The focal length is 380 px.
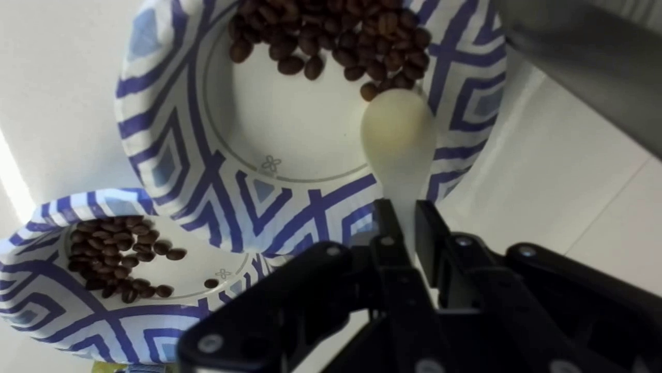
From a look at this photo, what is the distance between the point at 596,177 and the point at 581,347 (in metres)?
0.224

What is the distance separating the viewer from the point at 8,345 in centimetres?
27.1

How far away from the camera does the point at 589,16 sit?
106 millimetres

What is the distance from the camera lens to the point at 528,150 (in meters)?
0.229

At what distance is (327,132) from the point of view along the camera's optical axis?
183 mm

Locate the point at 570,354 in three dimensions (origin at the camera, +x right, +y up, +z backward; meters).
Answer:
(0.045, -0.031, -0.072)

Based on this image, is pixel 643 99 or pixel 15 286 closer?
pixel 643 99

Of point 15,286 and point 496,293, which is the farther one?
point 15,286

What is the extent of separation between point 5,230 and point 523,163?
11.69 inches

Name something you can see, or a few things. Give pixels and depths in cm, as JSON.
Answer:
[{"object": "spoon", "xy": [399, 147], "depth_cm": 17.1}, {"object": "bowl", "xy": [289, 119], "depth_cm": 17.8}, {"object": "beans", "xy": [370, 49], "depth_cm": 15.3}]

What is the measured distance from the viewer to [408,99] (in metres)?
0.168

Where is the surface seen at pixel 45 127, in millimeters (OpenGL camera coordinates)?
(-127, 27, -168)

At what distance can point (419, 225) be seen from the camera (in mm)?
160

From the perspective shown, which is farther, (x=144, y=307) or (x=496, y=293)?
(x=144, y=307)

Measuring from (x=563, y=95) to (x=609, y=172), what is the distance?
8.7cm

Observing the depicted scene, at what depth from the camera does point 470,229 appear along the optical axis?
27.1 centimetres

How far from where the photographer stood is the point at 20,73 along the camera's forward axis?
15.2cm

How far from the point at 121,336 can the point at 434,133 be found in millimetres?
214
